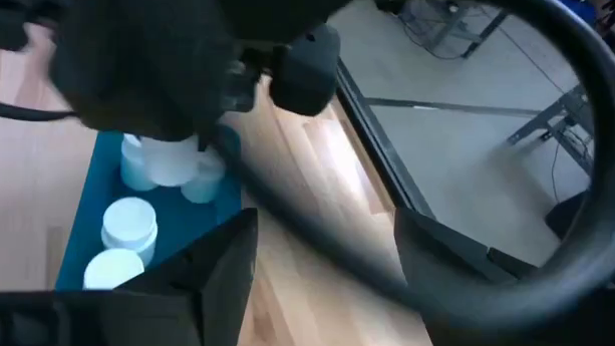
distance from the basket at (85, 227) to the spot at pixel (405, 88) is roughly 263.2 cm
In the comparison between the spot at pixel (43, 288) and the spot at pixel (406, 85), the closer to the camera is the spot at pixel (43, 288).
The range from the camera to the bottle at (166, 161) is 22.9 cm.
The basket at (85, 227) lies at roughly 24.7 cm from the camera.
